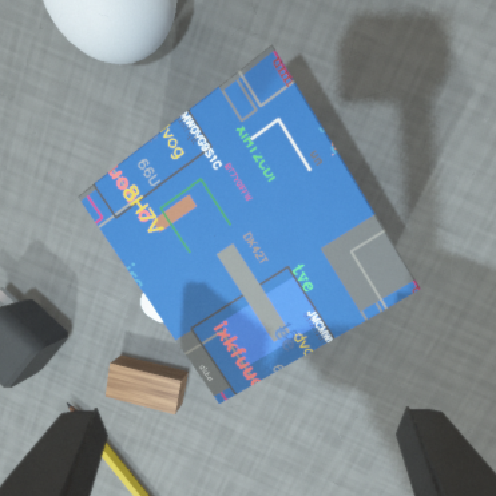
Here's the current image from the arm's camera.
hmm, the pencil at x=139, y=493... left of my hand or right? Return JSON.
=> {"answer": "left"}
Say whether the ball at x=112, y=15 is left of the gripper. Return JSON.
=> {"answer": true}
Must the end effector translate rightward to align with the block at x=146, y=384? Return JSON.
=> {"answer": false}
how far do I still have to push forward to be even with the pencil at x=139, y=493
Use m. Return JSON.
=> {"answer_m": 0.075}
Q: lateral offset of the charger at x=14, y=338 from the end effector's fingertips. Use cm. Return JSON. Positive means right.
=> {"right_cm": -14.3}
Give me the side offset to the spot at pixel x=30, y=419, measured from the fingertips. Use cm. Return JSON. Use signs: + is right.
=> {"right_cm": -16.4}
